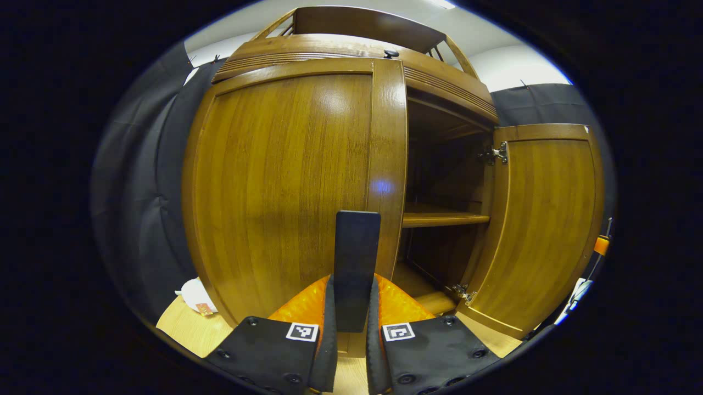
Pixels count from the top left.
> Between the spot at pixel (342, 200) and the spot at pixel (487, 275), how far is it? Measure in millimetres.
381
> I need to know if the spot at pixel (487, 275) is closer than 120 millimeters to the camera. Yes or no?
No
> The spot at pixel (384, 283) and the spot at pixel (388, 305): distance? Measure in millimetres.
29
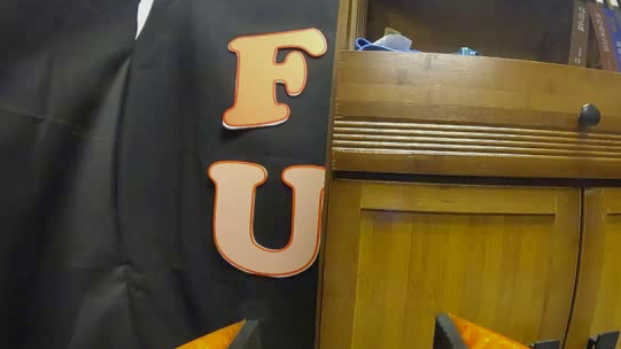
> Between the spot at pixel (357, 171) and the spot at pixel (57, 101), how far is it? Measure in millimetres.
752
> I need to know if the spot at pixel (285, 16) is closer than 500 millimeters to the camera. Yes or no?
No
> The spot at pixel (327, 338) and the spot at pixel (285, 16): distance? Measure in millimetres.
968
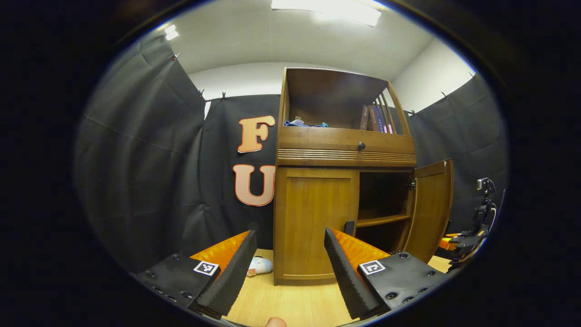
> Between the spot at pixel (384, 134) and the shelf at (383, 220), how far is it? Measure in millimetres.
374
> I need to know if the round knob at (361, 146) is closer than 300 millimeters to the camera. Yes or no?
No
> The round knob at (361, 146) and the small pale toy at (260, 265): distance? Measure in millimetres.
727
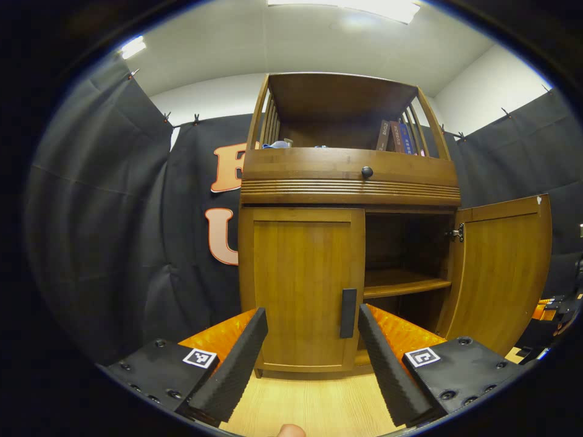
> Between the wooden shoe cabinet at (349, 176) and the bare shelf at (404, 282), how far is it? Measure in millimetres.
362
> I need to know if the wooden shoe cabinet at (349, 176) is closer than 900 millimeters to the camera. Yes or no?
Yes
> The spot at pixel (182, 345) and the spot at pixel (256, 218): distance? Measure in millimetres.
354
